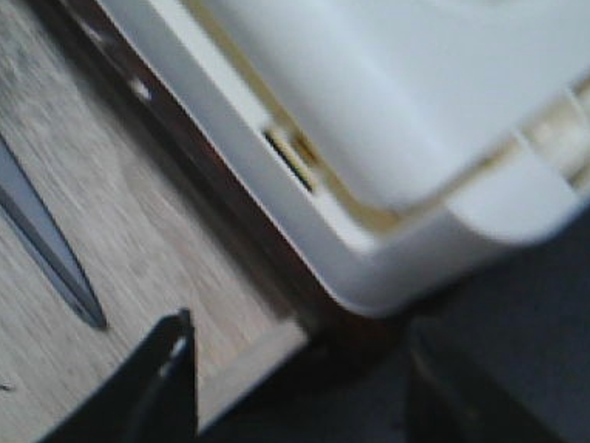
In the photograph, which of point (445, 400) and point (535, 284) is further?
point (535, 284)

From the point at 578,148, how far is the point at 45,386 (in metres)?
0.17

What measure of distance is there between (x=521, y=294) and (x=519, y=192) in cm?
31.6

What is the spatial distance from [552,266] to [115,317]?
32.1 cm

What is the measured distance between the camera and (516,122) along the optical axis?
18.0 centimetres

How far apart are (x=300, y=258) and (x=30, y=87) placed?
124mm

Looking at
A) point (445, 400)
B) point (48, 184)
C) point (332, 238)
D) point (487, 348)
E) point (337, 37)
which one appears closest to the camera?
point (445, 400)

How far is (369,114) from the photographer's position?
17.3cm

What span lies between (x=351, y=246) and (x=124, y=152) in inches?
4.51

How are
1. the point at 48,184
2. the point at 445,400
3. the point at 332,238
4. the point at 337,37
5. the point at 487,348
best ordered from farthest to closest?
1. the point at 487,348
2. the point at 48,184
3. the point at 332,238
4. the point at 337,37
5. the point at 445,400

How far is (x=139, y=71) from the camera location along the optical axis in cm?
21.3

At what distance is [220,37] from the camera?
188mm

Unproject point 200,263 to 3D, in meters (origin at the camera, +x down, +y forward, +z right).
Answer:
(0.014, 0.267, -0.033)

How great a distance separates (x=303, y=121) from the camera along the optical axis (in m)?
0.18

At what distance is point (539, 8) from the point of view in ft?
0.64

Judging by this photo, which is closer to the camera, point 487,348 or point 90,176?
point 90,176

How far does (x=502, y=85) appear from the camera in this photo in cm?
18.2

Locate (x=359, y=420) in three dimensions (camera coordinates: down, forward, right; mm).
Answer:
(107, 420, 35)

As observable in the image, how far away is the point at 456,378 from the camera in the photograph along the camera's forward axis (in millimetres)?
96

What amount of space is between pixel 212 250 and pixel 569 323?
29.3 centimetres

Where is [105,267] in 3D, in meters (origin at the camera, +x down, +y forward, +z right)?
(0.015, 0.258, -0.063)

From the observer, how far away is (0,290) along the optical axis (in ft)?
0.82

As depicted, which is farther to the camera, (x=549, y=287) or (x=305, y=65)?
(x=549, y=287)
